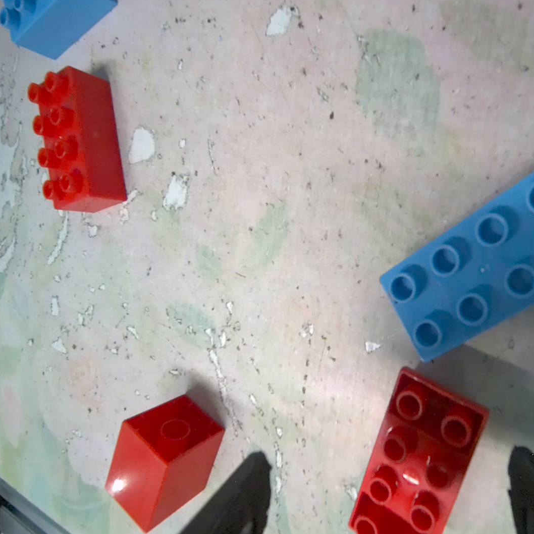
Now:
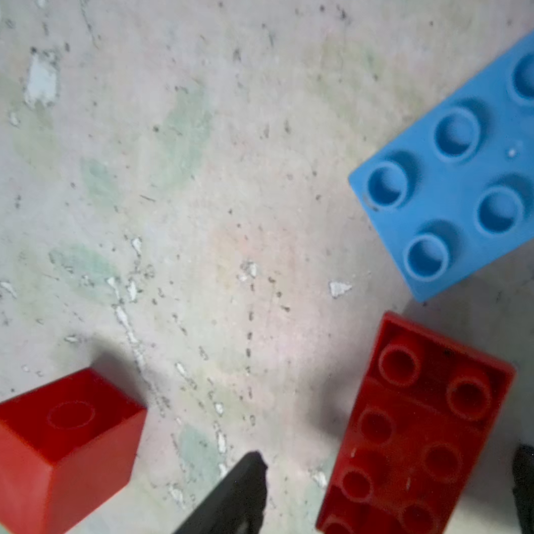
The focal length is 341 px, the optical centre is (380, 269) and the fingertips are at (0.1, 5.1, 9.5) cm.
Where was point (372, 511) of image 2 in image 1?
[389, 512]
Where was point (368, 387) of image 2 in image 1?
[388, 420]
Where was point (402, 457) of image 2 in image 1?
[410, 472]
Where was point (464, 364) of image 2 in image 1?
[453, 407]
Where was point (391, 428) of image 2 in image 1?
[403, 450]
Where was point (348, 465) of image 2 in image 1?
[374, 476]
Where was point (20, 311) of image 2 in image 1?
[139, 349]
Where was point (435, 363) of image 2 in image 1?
[435, 405]
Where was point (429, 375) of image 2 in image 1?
[431, 413]
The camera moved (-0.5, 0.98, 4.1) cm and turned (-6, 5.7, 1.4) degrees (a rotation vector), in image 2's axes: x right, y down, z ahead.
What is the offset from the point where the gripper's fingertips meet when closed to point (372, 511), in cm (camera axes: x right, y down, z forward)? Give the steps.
Match in image 1: (389, 512)
Lens distortion: small, but non-square pixels can throw off triangulation
Depth by eye ≈ 8.9 cm
Right of the camera ≈ -0.2 cm
Down from the camera ≈ 5.9 cm
From the fingertips = (right, down, depth) - fingertips = (-0.2, 5.9, 8.9) - (0.1, 5.1, 9.5) = (-0.3, 0.8, -0.6) cm
Between the fingers? yes
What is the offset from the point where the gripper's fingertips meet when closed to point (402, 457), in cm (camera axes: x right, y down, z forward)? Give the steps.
Match in image 1: (410, 472)
Lens distortion: small, but non-square pixels can throw off triangulation
Depth by eye ≈ 8.3 cm
Right of the camera ≈ 0.5 cm
Down from the camera ≈ 4.3 cm
From the fingertips = (right, down, depth) - fingertips = (0.5, 4.3, 8.3) - (0.1, 5.1, 9.5) = (0.4, -0.8, -1.2) cm
Between the fingers? maybe
